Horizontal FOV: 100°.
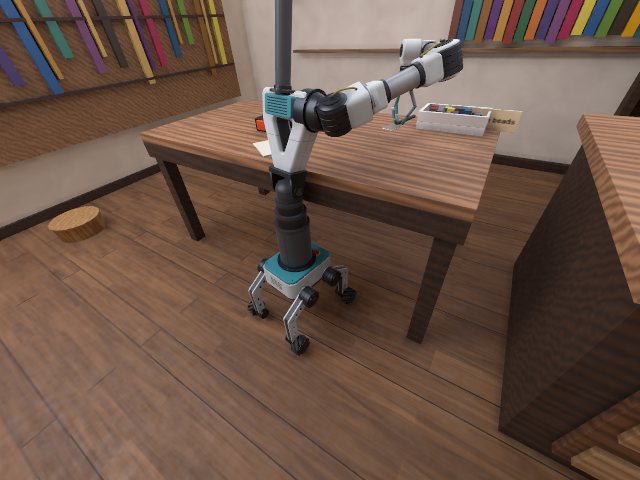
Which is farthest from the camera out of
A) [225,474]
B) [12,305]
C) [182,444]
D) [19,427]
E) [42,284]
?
[42,284]

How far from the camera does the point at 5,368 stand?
1.407 metres

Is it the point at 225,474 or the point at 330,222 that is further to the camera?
the point at 330,222

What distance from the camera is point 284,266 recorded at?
1.316 meters

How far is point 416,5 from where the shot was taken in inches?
104.46

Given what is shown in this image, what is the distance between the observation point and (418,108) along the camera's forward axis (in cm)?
315.5

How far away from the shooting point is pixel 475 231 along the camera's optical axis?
209.8cm

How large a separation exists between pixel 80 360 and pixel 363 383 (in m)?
1.483

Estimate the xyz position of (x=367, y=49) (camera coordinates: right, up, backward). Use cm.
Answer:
(53.2, 213.4, -300.5)

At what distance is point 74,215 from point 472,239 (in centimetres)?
328.9

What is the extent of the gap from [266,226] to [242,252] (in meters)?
0.351

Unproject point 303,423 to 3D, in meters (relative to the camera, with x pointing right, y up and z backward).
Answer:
(-0.071, -0.786, -1.148)

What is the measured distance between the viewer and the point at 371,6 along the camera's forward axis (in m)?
2.847

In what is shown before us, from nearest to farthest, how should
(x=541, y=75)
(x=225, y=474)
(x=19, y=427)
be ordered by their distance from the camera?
(x=225, y=474), (x=19, y=427), (x=541, y=75)

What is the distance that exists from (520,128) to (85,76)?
4.221 meters

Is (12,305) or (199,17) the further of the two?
(199,17)

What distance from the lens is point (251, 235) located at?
7.212 ft

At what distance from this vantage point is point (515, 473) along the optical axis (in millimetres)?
992

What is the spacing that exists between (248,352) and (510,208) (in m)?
2.380

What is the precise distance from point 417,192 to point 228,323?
1.250 meters

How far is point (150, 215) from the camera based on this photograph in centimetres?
251.4

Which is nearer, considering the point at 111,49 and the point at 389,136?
the point at 389,136

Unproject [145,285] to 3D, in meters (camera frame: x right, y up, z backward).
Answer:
(-1.185, -0.309, -1.821)
